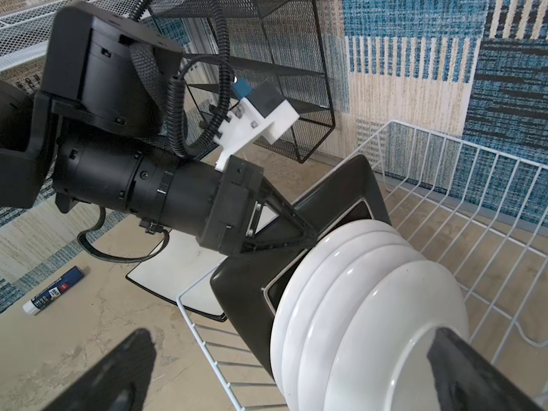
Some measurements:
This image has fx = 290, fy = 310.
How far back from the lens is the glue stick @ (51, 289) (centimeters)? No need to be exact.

About 57 centimeters

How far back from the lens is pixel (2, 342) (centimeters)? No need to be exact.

About 55 centimeters

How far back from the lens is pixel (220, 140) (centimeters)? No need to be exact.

About 25 centimeters

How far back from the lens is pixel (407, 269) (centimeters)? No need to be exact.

About 23 centimeters

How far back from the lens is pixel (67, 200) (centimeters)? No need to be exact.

About 22 centimeters

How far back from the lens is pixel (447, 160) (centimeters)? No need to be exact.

About 48 centimeters

